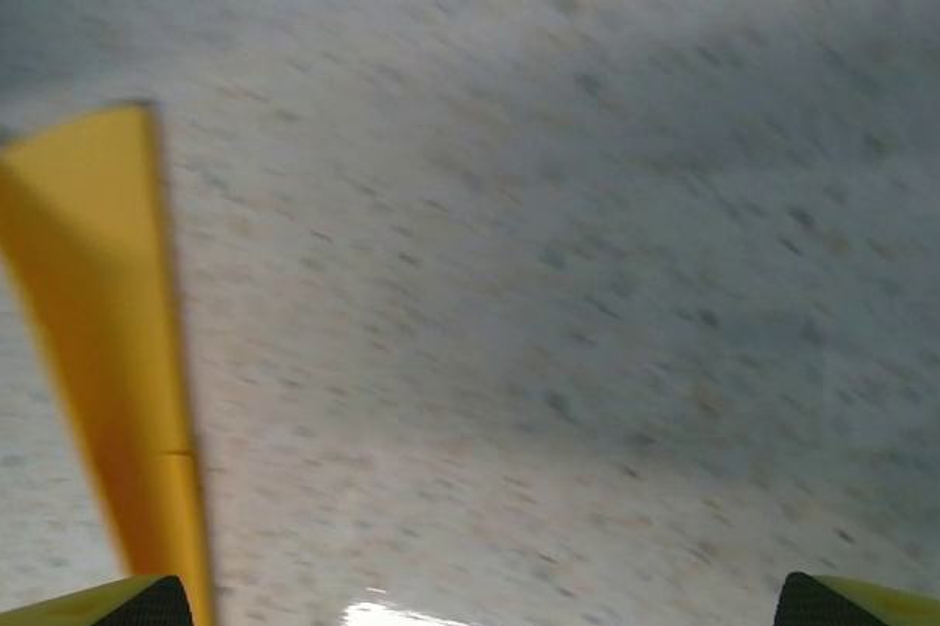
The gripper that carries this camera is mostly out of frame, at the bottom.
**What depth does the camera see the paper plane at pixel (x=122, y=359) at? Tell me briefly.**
Depth: 0.181 meters.

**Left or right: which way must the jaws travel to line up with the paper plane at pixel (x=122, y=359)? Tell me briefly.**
My answer: left.

